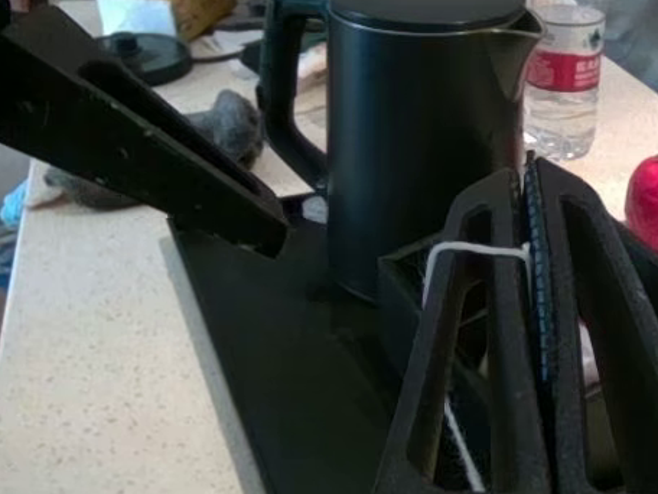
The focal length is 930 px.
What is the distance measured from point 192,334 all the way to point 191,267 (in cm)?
6.2

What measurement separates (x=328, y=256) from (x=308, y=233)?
0.064 metres

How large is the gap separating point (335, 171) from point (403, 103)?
0.079 meters

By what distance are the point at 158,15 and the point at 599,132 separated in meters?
0.508

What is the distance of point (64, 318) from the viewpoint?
628mm

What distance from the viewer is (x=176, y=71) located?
1.017m

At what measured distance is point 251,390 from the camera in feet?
1.781

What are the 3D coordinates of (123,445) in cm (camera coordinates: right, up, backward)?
(-10.7, -10.5, -51.8)

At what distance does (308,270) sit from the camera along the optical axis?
65.5 centimetres

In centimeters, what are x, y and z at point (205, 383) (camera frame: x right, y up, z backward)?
(-6.9, -7.8, -56.0)

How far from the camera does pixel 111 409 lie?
544 mm

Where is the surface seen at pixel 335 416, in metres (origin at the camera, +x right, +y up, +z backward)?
(0.005, -0.092, -0.518)

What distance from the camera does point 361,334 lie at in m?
0.583

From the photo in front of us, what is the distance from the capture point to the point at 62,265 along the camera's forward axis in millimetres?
688

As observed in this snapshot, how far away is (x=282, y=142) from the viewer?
67.6cm

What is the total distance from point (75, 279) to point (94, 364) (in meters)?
0.105

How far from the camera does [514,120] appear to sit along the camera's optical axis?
0.570m
